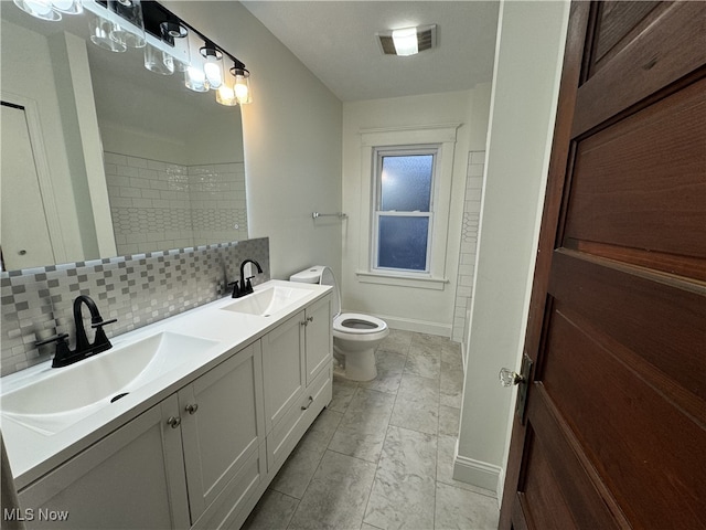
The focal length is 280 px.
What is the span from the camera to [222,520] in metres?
1.03

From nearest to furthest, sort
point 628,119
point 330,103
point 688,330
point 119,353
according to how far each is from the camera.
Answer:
point 688,330 < point 628,119 < point 119,353 < point 330,103

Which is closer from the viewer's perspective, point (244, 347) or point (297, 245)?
point (244, 347)

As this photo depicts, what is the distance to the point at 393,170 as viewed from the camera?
3.08 meters

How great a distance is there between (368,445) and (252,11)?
8.63 feet

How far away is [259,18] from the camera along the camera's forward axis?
1.69 meters

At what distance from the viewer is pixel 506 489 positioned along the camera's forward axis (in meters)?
0.84

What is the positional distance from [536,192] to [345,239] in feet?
7.52

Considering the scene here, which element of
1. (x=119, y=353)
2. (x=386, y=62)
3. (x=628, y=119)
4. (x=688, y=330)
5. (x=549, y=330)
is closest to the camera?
(x=688, y=330)

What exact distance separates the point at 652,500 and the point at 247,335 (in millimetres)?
1083

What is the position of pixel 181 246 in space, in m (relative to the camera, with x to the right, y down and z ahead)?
(-0.83, -0.09, 1.35)

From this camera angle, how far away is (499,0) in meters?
1.50

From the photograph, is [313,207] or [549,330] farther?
[313,207]

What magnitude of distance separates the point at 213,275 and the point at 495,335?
1461 millimetres

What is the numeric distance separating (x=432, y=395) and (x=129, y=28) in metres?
2.60

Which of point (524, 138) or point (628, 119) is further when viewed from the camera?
point (524, 138)

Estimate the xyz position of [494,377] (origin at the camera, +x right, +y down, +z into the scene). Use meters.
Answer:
(0.66, 0.52, 1.29)

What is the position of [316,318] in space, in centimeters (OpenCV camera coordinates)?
(-22, 31, 164)

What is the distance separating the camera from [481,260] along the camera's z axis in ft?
3.95

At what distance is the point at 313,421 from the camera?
5.83 feet

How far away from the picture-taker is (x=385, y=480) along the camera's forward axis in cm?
142

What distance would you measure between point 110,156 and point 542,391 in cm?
159

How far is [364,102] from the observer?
9.41ft
